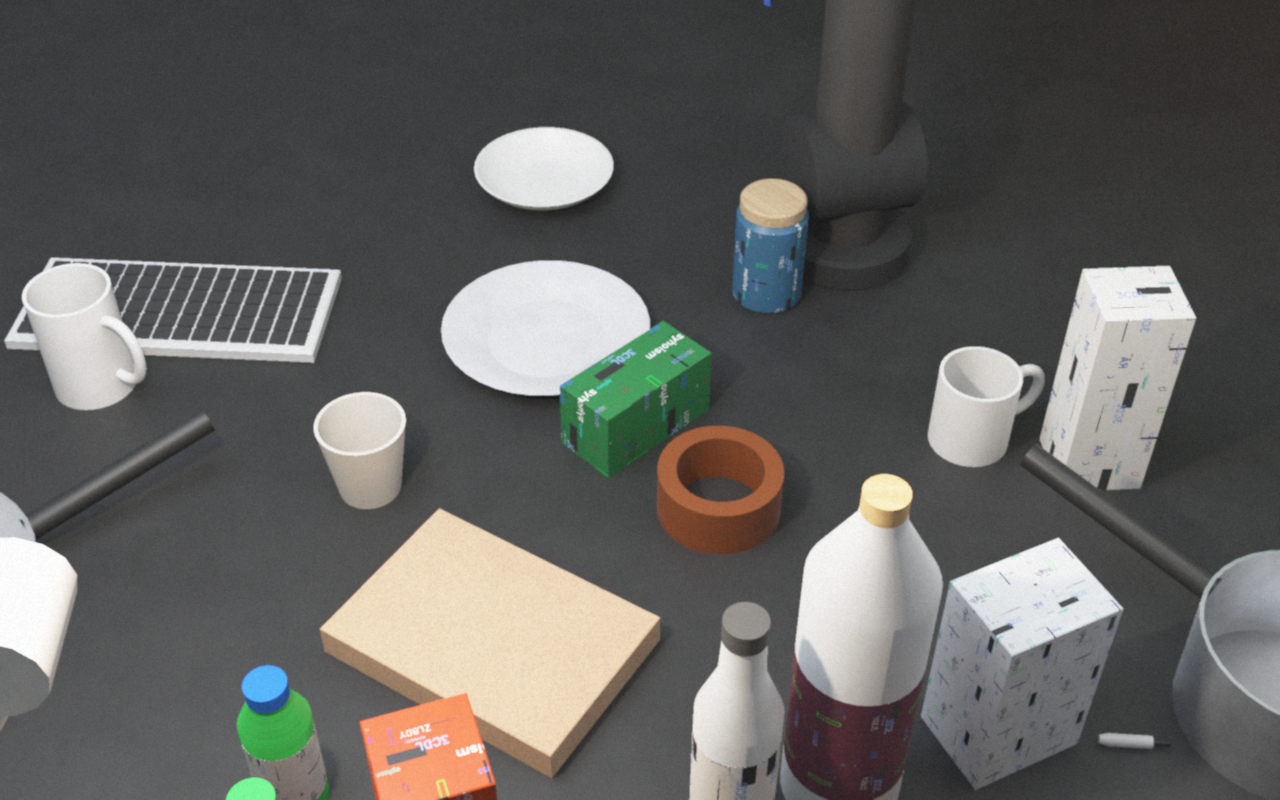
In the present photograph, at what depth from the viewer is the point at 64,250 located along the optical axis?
160.8 centimetres

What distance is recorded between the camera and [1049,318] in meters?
1.534

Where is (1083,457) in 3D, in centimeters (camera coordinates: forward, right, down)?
(133.0, 38.4, 5.0)

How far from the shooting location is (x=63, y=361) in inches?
54.74

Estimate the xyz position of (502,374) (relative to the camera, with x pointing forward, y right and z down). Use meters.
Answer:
(1.455, -0.130, -0.024)

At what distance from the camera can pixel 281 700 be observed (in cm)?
103.8

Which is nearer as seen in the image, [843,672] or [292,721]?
[843,672]

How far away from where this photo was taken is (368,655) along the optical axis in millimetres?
1188

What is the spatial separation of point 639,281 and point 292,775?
67.5cm

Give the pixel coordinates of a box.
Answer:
[494,638]

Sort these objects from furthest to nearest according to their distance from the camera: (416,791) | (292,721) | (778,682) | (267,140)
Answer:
(267,140) → (778,682) → (292,721) → (416,791)

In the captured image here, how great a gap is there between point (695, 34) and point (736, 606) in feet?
3.734

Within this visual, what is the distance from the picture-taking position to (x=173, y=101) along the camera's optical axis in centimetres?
182.0

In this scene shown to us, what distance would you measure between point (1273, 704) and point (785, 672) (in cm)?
37.6

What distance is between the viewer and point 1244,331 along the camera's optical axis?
4.988 feet

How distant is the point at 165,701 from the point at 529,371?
1.513 feet

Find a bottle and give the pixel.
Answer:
(738, 715)

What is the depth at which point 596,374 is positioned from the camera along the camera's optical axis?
1.362 m

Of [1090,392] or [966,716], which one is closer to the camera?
[966,716]
